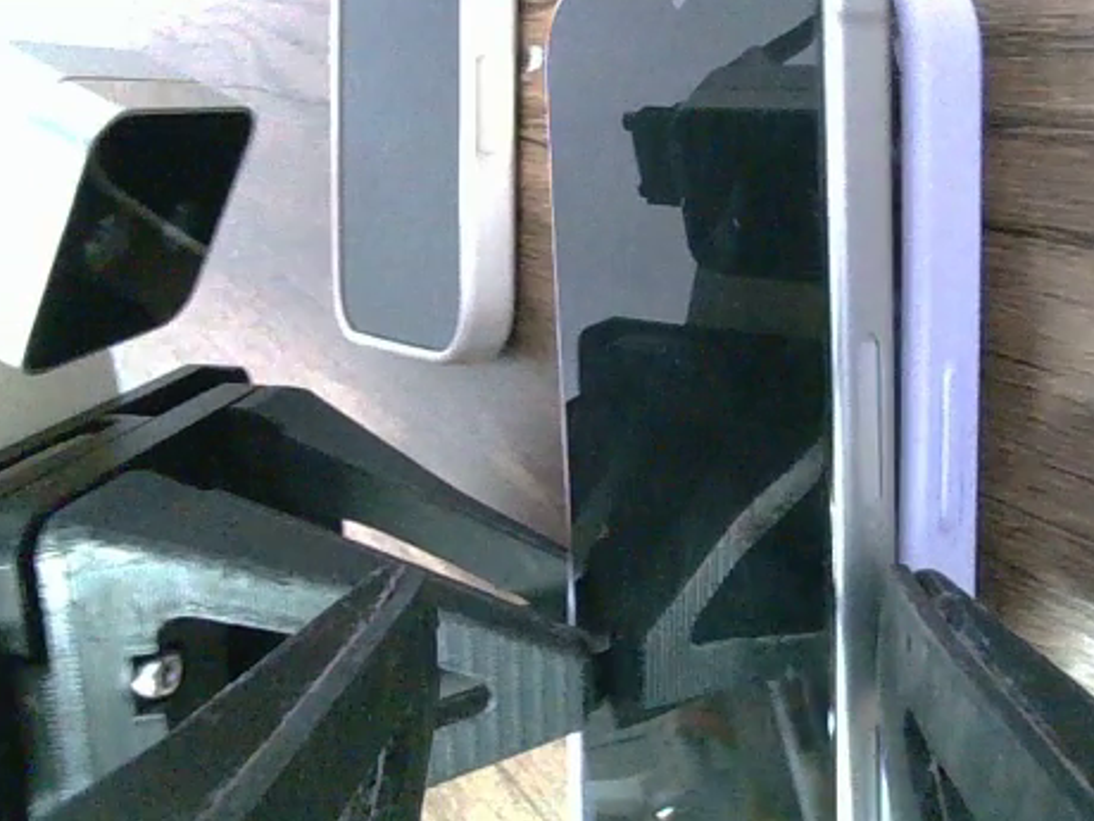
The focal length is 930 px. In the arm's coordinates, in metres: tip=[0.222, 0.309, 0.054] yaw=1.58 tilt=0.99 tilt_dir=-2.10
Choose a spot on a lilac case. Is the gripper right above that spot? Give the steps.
Lilac case: pixel (935, 8)
Going straight down, the gripper lands at: (775, 596)
Error right in the picture ~ 0.018 m
Error up in the picture ~ 0.064 m
Picture right, in the arm's axes = (cos(yaw), sin(yaw)) = (cos(1.58), sin(1.58)) = (-0.009, 1.000)
Picture up, in the arm's axes = (-sin(yaw), cos(yaw)) = (-1.000, -0.009)
Move = error right * picture right + error up * picture up = 0.018 * (-0.009, 1.000) + 0.064 * (-1.000, -0.009) = (-0.064, 0.017) m
Target = tip + move = (0.222, 0.309) + (-0.064, 0.017) = (0.158, 0.326) m
Distance to move = sqrt((-0.064)**2 + 0.017**2) = 0.066 m
Lined up (within 0.02 m)? 0.066 >= 0.02, so no
